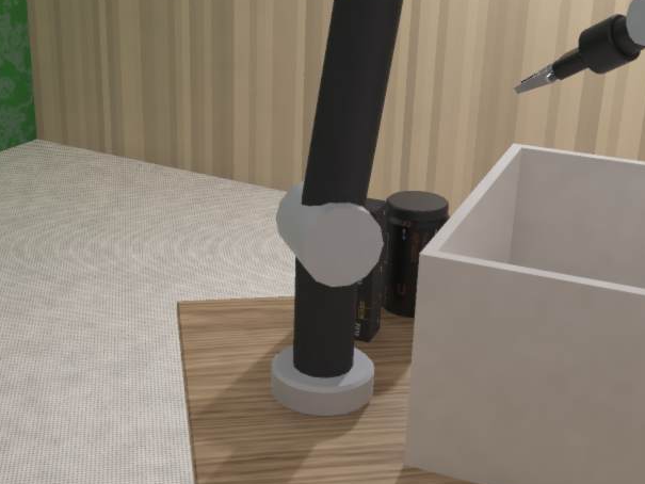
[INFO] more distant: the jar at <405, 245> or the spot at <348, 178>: the jar at <405, 245>
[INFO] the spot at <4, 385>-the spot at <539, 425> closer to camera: the spot at <539, 425>
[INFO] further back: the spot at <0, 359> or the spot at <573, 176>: the spot at <0, 359>
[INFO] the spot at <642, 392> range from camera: 0.870m
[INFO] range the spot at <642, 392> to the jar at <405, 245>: 0.428m
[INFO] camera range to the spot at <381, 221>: 1.177m
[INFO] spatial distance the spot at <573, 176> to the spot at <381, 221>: 0.234m
